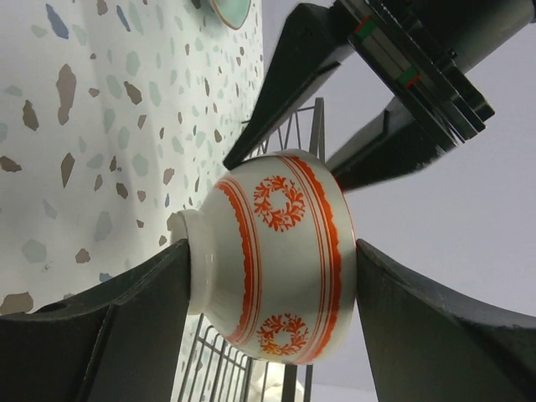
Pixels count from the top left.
(1) What's the minimum gripper opening that fits around the bowl at pixel (270, 232)?
A) 11 centimetres
B) 6 centimetres
Solution: B
(2) Which object lies further away from the lens, the dish rack or the bowl at pixel (270, 232)?
A) the dish rack
B) the bowl
Solution: A
(3) The dish rack at pixel (209, 360) to the bowl at pixel (270, 232), how far?
A) 30 centimetres
B) 19 centimetres
Solution: A
